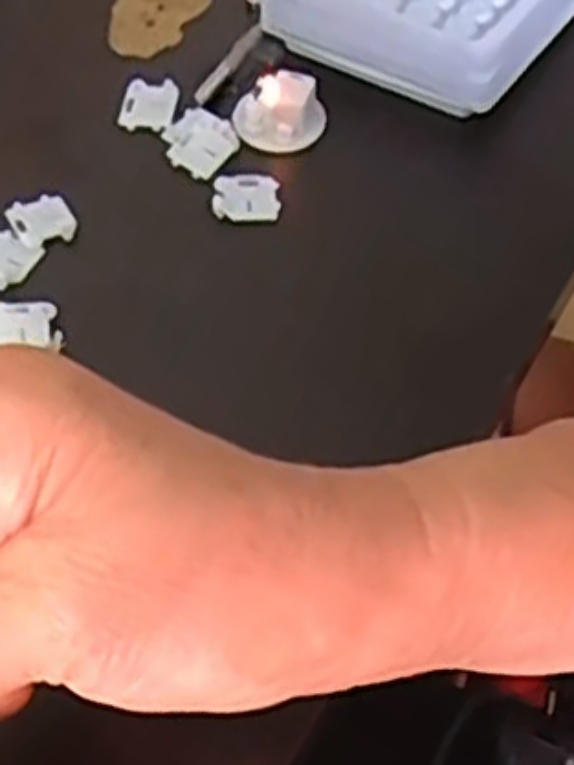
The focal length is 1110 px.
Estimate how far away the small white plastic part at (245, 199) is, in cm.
38.3
